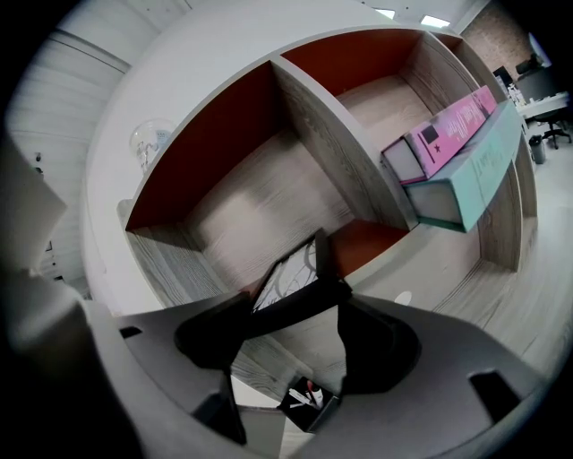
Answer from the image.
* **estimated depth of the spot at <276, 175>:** 22.2 centimetres
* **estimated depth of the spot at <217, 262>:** 26.4 centimetres
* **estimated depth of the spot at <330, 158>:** 14.9 centimetres
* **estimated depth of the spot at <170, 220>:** 22.0 centimetres
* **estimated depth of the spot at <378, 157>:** 8.1 centimetres
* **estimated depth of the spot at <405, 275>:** 21.3 centimetres
